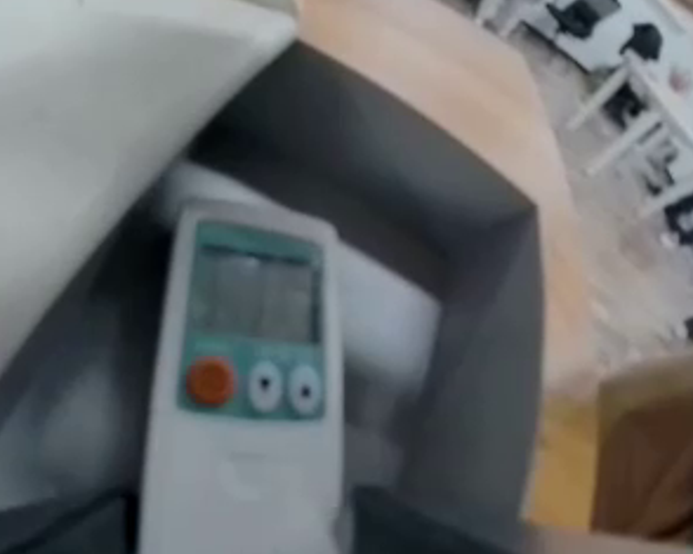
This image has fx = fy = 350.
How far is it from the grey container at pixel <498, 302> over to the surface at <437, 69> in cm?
~26.3 cm

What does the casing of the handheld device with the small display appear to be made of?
The casing appears to be made of plastic.

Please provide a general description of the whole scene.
A white remote control with a green panel, an orange button and two pale buttons lies in an open grey container, with other whitish items around it. The container rests on a light wood-coloured surface. White furniture and dark objects are visible in the blurred background at the upper right.

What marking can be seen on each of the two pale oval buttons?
Each of the two pale oval buttons bears a small dark mark near its centre.

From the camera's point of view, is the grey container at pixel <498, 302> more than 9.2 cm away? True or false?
True

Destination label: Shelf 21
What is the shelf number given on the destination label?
The shelf number given on the destination label is 21.

